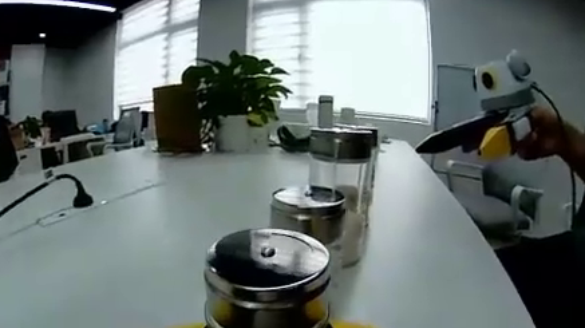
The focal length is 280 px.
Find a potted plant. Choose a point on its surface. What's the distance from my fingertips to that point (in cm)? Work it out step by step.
Where the fingertips would meet: pixel (264, 309), depth ~ 12.4 cm
Potted plant: pixel (238, 91), depth ~ 90.6 cm
Forward = object depth - fingertip depth = 90.6 - 12.4 = 78.2 cm
Right of the fingertips ~ -10.5 cm
Down from the fingertips ~ -42.5 cm
Straight-line distance = sqrt(forward**2 + right**2 + down**2) = sqrt(78.2**2 + (-10.5)**2 + (-42.5)**2) = 89.6 cm
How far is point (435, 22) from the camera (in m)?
1.718
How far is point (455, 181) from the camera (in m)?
1.523
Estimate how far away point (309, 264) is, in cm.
8.7
